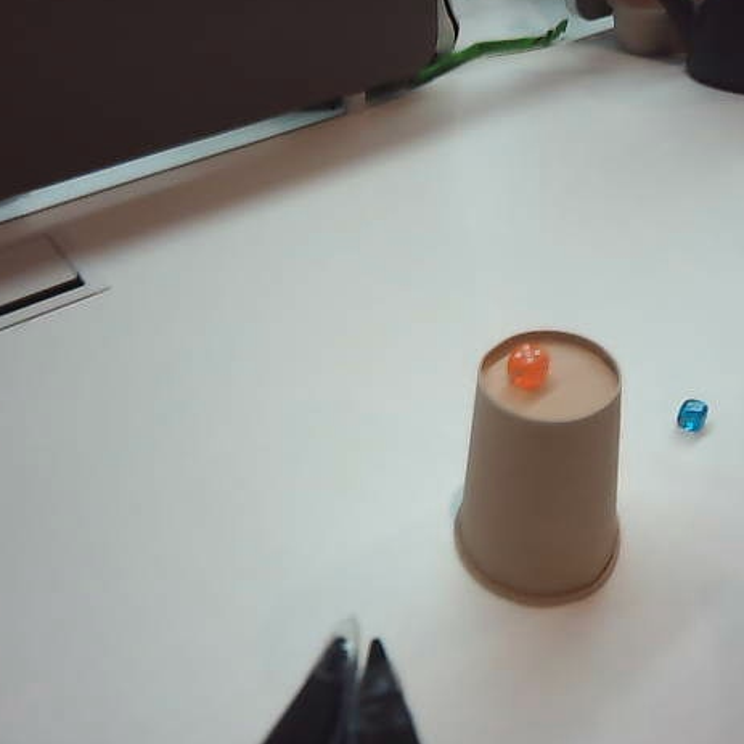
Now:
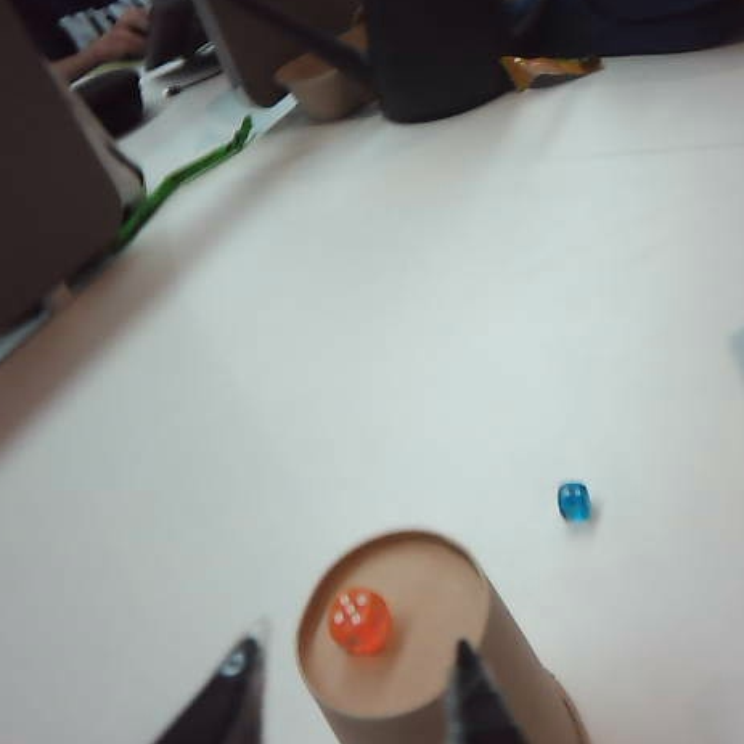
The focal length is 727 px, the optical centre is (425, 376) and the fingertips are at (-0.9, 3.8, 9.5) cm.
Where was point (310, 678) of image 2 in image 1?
[482, 382]
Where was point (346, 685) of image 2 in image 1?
[502, 395]
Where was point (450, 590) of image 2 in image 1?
[591, 381]
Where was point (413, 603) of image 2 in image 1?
[563, 376]
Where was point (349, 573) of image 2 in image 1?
[531, 342]
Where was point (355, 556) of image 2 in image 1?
[539, 336]
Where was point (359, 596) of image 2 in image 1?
[536, 350]
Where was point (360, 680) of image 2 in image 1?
[512, 397]
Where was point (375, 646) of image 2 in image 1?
[530, 384]
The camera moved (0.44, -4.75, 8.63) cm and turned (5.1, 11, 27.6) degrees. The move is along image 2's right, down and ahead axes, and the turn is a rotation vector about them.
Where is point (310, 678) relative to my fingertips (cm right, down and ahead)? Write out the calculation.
Match in image 1: (482, 382)
Lens distortion: small
With the camera's turn undone = (482, 382) rotated by (-5.1, -11, -27.6) degrees = (359, 451)
Parallax in y = 451 - 678 = -227 px
Pixels from centre = 451 - 376 = 75 px
Depth = (focal length * move down - pixels from centre * move ahead) / parallax = (727 * (-4.75) - 75 * 8.63) / (-227) = (-3453.25 - 647.25) / (-227) = -4100.5 / (-227) = 18.1 cm
Right of the camera = (x - centre x) * depth / focal length = (310 - 425) * 18.1 / 727 = -2.9 cm
Down from the camera = (y - centre y) * depth / focal length = (678 - 376) * 18.1 / 727 = 7.5 cm
From the fingertips = (right, down, depth) - fingertips = (-2.9, 7.5, 18.1) - (-0.9, 3.8, 9.5) = (-2.0, 3.7, 8.6) cm
Would closing now pinch that exact spot? no
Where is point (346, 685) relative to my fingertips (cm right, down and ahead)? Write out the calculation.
Match in image 1: (502, 395)
Lens distortion: small
With the camera's turn undone = (502, 395) rotated by (-5.1, -11, -27.6) degrees = (383, 453)
Parallax in y = 453 - 685 = -232 px
Pixels from centre = 453 - 376 = 77 px
Depth = (focal length * move down - pixels from centre * move ahead) / parallax = (727 * (-4.75) - 77 * 8.63) / (-232) = (-3453.25 - 664.51) / (-232) = -4117.76 / (-232) = 17.7 cm
Right of the camera = (x - centre x) * depth / focal length = (346 - 425) * 17.7 / 727 = -1.9 cm
Down from the camera = (y - centre y) * depth / focal length = (685 - 376) * 17.7 / 727 = 7.5 cm
From the fingertips = (right, down, depth) - fingertips = (-1.9, 7.5, 17.7) - (-0.9, 3.8, 9.5) = (-1.0, 3.7, 8.2) cm
Would closing now pinch that exact spot? no
